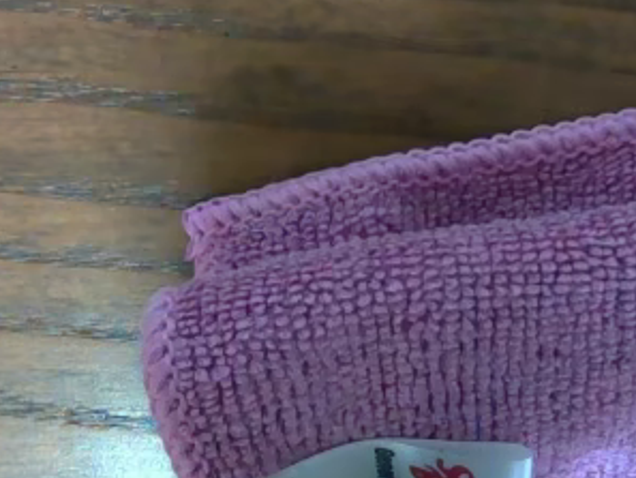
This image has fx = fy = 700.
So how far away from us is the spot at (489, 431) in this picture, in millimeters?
approx. 84 millimeters

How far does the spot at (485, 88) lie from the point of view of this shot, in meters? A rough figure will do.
approx. 0.09 meters

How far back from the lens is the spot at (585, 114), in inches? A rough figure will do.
approx. 4 inches

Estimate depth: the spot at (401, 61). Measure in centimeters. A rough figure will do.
approx. 10 centimeters

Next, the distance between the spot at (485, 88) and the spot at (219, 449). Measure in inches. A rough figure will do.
approx. 2 inches

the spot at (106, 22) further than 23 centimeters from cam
no

